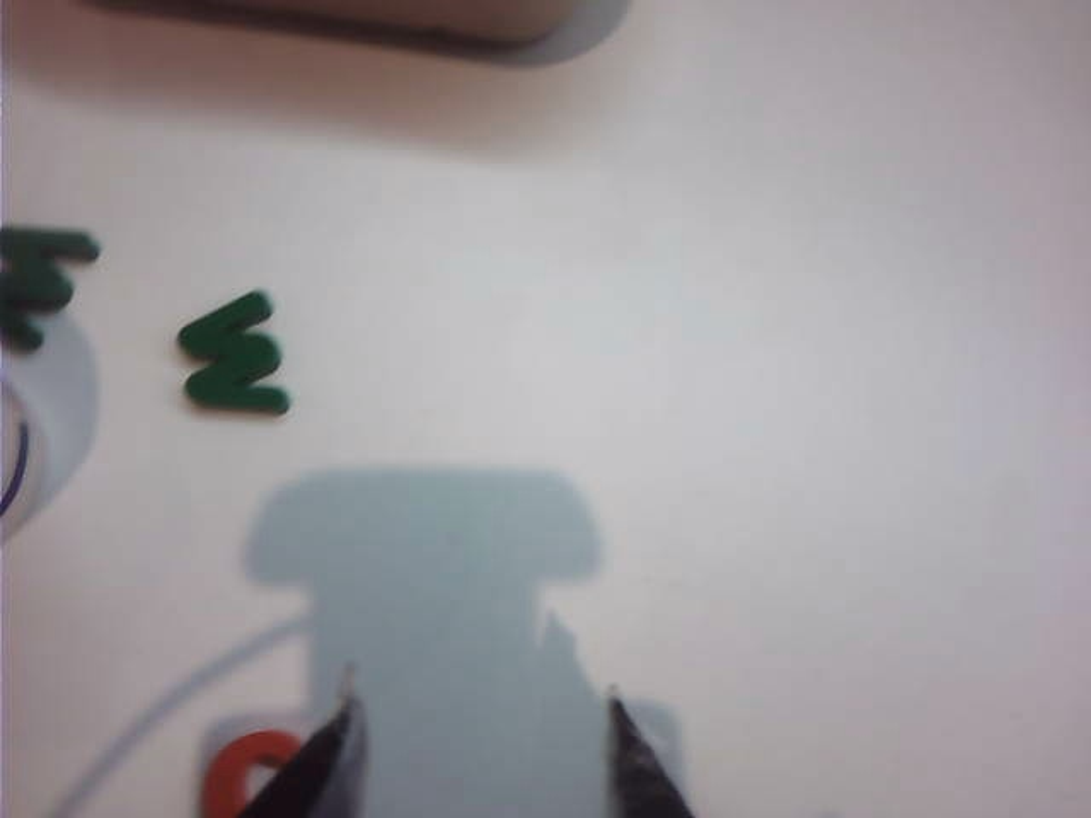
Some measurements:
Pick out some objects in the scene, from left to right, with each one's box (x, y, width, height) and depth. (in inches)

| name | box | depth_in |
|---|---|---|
| green zigzag piece | [0, 227, 101, 124] | 7.7 |
| green zigzag piece | [177, 291, 113, 123] | 7.8 |
| red ring | [201, 729, 101, 89] | 6.7 |

